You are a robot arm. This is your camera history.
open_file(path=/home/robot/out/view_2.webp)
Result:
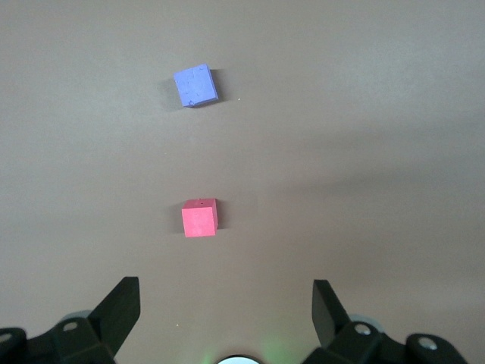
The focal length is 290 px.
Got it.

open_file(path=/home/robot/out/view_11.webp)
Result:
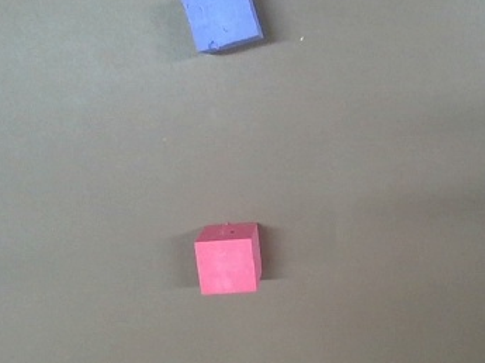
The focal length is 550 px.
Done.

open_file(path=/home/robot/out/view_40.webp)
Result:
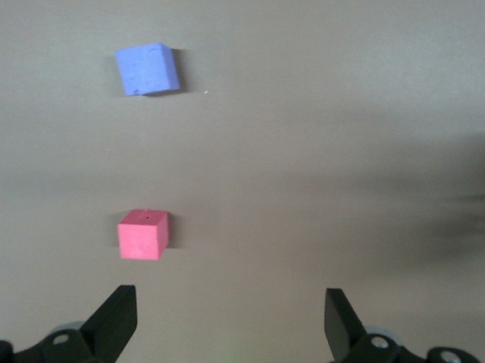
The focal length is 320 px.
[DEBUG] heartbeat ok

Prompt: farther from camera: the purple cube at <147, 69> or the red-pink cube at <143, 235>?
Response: The red-pink cube

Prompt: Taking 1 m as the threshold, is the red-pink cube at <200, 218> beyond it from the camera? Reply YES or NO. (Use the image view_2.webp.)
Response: NO

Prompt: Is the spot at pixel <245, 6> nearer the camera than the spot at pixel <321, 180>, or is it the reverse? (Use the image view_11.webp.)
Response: The spot at pixel <245, 6>

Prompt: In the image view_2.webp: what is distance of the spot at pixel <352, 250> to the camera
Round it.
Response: About 0.65 m

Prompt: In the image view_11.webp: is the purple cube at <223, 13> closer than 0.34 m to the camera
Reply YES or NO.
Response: NO

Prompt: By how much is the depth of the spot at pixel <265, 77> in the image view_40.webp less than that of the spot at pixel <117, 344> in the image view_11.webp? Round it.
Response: 0.19 m

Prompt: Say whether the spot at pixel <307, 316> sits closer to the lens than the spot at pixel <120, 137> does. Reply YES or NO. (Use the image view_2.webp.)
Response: NO

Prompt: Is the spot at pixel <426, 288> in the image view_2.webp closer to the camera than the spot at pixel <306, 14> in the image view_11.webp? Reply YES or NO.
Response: NO

